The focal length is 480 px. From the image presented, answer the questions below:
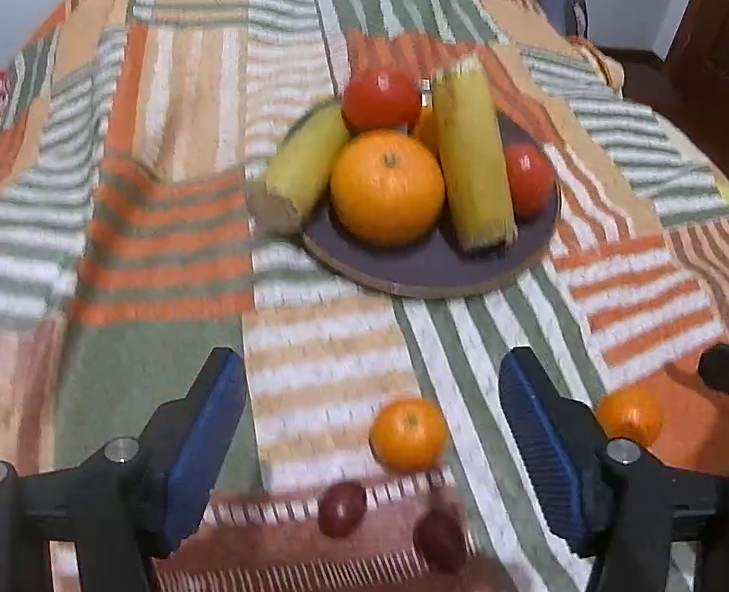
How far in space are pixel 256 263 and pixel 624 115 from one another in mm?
391

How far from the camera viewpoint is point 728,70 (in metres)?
1.415

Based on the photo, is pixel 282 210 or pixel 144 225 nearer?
pixel 282 210

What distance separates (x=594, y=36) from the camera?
163.1 centimetres

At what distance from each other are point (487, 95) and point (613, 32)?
2.000 m

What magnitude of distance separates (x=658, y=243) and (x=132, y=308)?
360mm

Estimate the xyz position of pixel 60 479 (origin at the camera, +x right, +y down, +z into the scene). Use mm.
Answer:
(-56, 36, 71)

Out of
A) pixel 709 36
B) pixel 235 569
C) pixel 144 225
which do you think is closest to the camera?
pixel 235 569

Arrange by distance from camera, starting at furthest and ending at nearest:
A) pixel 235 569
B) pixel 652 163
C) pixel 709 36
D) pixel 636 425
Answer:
pixel 709 36, pixel 652 163, pixel 636 425, pixel 235 569

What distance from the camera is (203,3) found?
0.390m

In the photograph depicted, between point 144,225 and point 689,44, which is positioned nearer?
point 144,225

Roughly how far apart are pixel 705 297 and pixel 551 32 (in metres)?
0.422

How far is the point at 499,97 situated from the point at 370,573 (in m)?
0.390

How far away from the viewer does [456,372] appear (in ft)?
0.790

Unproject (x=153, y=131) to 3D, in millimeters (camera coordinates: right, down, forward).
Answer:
(-153, -114, 302)

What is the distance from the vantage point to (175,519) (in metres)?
0.076

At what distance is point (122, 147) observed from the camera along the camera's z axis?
0.274 metres

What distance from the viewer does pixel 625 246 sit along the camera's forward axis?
299 millimetres

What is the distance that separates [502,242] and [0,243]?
32.8 cm

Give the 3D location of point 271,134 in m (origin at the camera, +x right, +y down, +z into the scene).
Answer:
(-0.069, -0.117, 0.331)

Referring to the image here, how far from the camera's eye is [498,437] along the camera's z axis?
218mm

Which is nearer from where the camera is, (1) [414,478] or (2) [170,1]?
(1) [414,478]

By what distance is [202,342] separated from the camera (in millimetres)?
243
